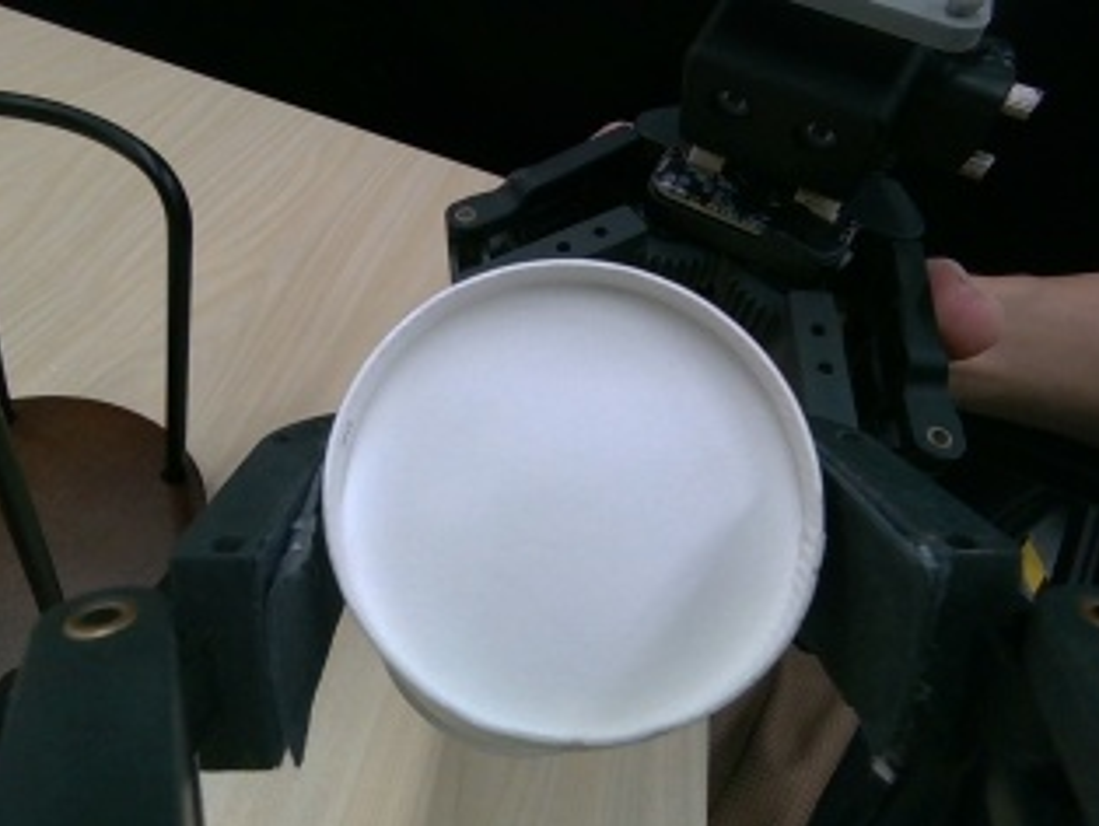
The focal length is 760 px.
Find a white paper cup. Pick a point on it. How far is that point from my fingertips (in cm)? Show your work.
Where the fingertips would meet: pixel (551, 470), depth ≈ 11.4 cm
White paper cup: pixel (572, 498), depth ≈ 8.2 cm
Forward = object depth − fingertip depth = 8.2 − 11.4 = -3.2 cm
Right of the fingertips ≈ 0.0 cm
Down from the fingertips ≈ 0.1 cm
Distance = √(forward² + right² + down²) = √((-3.2)² + 0.0² + 0.1²) = 3.2 cm
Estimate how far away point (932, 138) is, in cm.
15.9
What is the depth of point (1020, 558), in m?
0.07
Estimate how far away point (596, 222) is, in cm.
18.2
